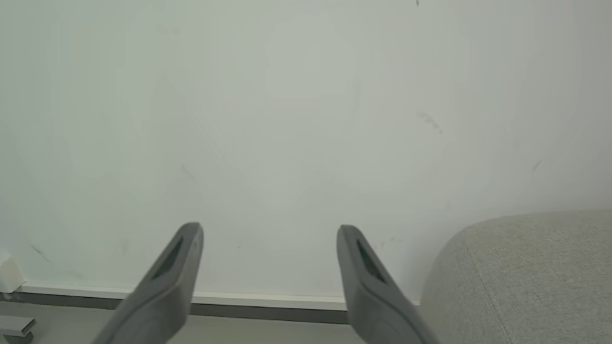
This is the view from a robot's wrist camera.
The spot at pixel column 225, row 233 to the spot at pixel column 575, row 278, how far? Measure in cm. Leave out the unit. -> 54.2
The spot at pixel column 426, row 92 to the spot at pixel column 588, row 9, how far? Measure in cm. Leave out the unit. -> 21.2
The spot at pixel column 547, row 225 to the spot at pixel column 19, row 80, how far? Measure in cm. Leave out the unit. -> 87.3
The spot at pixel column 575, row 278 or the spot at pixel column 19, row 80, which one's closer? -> spot at pixel column 575, row 278
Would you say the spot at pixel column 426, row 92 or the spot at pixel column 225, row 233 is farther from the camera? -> spot at pixel column 225, row 233
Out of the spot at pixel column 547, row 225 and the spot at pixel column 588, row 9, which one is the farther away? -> spot at pixel column 588, row 9
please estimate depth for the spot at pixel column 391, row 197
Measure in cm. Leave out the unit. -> 60.2
